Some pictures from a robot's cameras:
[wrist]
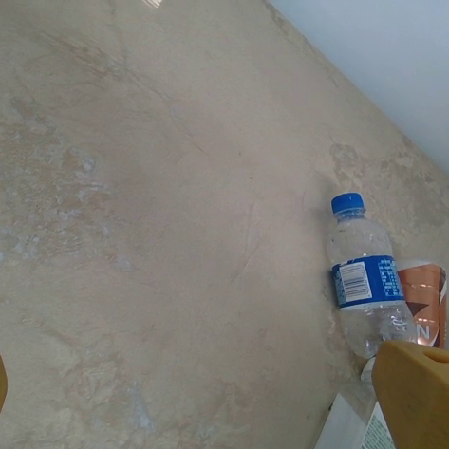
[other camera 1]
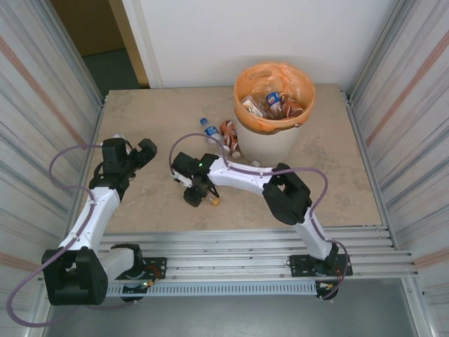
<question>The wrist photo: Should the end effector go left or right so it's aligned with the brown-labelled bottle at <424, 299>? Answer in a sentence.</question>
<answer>Pretty sure it's right.</answer>
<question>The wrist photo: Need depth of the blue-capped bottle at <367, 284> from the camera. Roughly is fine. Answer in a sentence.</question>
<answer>That's 33 cm.</answer>
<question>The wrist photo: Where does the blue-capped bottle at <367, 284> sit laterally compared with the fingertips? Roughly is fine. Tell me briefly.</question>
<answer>Estimate: 16 cm to the right.</answer>
